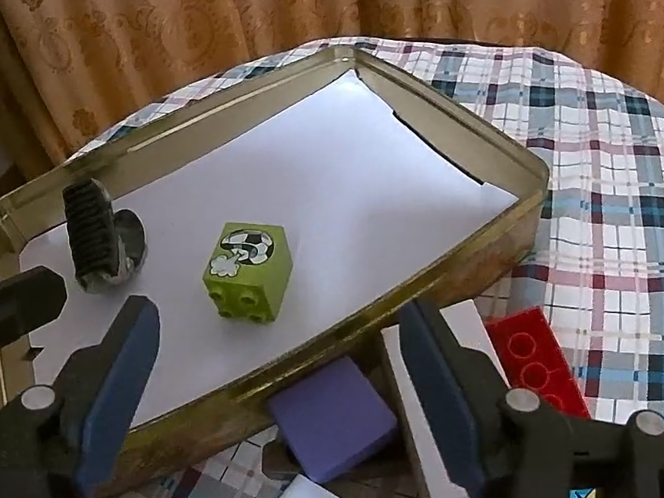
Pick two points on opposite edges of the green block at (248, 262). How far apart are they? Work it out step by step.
True size ≈ 4.9 cm
Edges: (238, 319), (256, 224)
Size in pixels = √((256 − 238)² + (319 − 224)²) = 97 px
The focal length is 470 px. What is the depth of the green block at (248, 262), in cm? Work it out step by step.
Distance = focal length × true size ÷ size in pixels = 470 × 4.9 ÷ 97 = 23.7 cm
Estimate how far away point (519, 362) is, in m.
0.17
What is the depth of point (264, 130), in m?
0.34
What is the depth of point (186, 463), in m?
0.18
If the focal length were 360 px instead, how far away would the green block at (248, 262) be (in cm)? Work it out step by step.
Distance = focal length × true size ÷ size in pixels = 360 × 4.9 ÷ 97 = 18.2 cm
